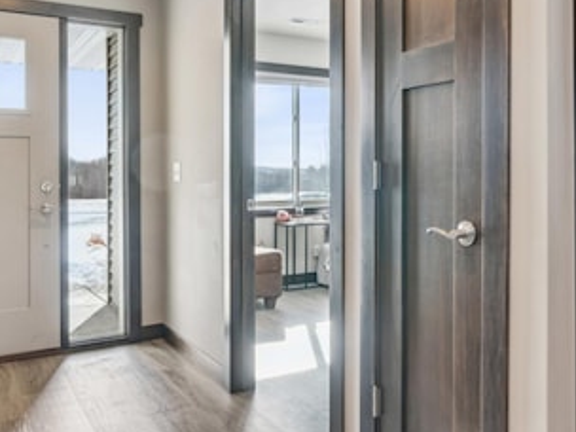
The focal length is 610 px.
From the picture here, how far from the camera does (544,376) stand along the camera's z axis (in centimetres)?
152

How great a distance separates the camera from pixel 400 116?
1.99 metres

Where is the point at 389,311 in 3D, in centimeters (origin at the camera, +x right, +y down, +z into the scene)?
(35, 32, 210)

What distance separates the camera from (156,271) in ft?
14.0

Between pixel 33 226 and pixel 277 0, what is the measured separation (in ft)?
8.28

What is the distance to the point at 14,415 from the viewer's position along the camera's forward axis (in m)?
3.03

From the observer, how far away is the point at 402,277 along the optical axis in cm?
202

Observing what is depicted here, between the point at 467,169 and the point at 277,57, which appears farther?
the point at 277,57

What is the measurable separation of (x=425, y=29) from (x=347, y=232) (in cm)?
79

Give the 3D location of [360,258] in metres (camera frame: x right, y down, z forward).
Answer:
(0.27, 0.15, 2.20)

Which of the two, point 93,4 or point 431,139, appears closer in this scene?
point 431,139

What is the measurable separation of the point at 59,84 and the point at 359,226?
2.55 m

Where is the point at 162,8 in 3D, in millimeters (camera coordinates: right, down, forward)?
(-862, -1434, 4182)

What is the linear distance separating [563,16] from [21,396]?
307 cm

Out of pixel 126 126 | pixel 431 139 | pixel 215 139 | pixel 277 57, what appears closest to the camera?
pixel 431 139

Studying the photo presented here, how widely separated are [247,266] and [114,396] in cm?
94

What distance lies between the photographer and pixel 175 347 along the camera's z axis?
4.05m

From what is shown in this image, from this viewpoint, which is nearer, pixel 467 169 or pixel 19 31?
pixel 467 169

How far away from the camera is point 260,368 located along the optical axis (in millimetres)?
3698

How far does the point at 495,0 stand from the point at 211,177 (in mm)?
2184

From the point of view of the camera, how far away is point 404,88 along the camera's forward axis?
1.97 metres

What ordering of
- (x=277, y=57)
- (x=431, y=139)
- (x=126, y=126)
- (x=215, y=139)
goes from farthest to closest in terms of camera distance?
(x=277, y=57)
(x=126, y=126)
(x=215, y=139)
(x=431, y=139)

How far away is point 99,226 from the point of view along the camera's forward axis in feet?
14.4
